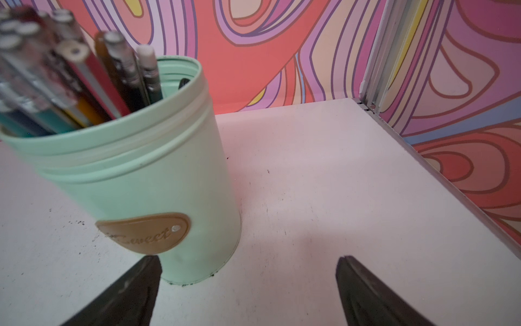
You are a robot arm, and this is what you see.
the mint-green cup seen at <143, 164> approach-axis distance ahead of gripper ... 0.014 meters
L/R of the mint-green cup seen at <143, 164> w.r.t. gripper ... Left
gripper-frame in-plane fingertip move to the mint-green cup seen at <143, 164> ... 0.052 meters to the left; 0.048 meters up
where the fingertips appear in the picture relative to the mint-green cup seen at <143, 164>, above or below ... Below
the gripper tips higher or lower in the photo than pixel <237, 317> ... Higher
